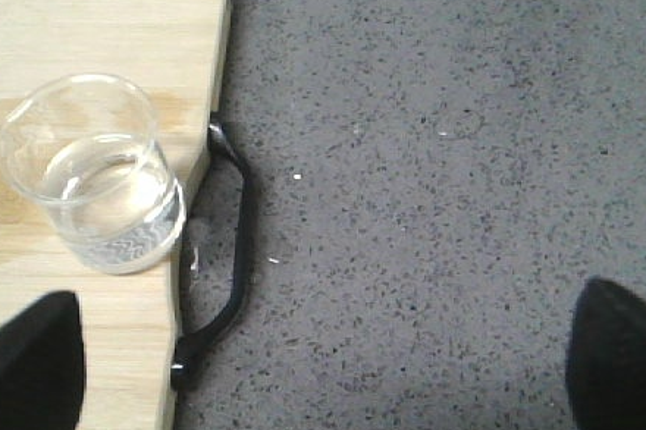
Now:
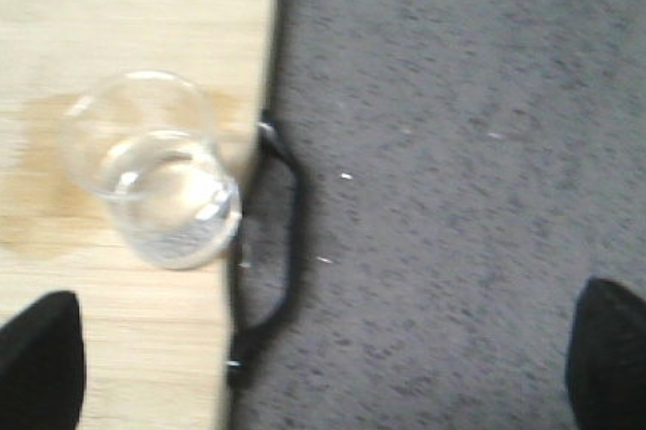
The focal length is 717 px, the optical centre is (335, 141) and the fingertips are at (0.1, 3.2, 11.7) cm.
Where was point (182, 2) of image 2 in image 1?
[132, 5]
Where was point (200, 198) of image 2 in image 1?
[144, 202]
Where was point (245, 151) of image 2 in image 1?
[193, 154]
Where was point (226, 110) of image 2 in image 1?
[176, 113]
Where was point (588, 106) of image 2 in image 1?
[534, 104]
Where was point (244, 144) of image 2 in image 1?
[192, 146]
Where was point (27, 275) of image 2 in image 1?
out of view
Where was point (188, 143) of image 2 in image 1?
[134, 146]
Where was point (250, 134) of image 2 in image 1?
[198, 136]
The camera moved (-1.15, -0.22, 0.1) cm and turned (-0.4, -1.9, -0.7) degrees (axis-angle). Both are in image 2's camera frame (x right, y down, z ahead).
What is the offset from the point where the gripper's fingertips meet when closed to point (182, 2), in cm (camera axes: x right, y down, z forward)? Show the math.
Same point in image 1: (132, 5)
Lens distortion: small
With the camera's turn undone = (132, 5) rotated by (0.4, 1.9, 0.7) degrees = (159, -1)
Disparity in x = 159 − 182 = -23 px
Pixels from centre = 159 − 335 = -176 px
Depth = (focal length × move right − pixels from centre × move ahead) ÷ disparity = (717 × (-1.15) − (-176) × 0.1) ÷ (-23) = (-824.55 − (-17.6)) ÷ (-23) = -806.95 ÷ (-23) = 35.1 cm
Right of the camera = (x − centre x) × depth ÷ focal length = (182 − 335) × 35.1 ÷ 717 = -7.5 cm
Down from the camera = (y − centre y) × depth ÷ focal length = (2 − 141) × 35.1 ÷ 717 = -6.8 cm
From the fingertips = (right, down, depth) − fingertips = (-7.5, -6.8, 35.1) − (0.1, 3.2, 11.7) = (-7.6, -10.0, 23.4) cm
Would closing now pinch that exact spot? no
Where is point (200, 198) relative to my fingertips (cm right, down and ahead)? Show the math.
Same point in image 1: (144, 202)
Lens distortion: small
With the camera's turn undone = (144, 202) rotated by (0.4, 1.9, 0.7) degrees = (169, 194)
Disparity in x = 169 − 200 = -31 px
Pixels from centre = 169 − 335 = -166 px
Depth = (focal length × move right − pixels from centre × move ahead) ÷ disparity = (717 × (-1.15) − (-166) × 0.1) ÷ (-31) = (-824.55 − (-16.6)) ÷ (-31) = -807.95 ÷ (-31) = 26.1 cm
Right of the camera = (x − centre x) × depth ÷ focal length = (200 − 335) × 26.1 ÷ 717 = -4.9 cm
Down from the camera = (y − centre y) × depth ÷ focal length = (198 − 141) × 26.1 ÷ 717 = 2.1 cm
From the fingertips = (right, down, depth) − fingertips = (-4.9, 2.1, 26.1) − (0.1, 3.2, 11.7) = (-5.0, -1.1, 14.4) cm
Would closing now pinch that exact spot? no
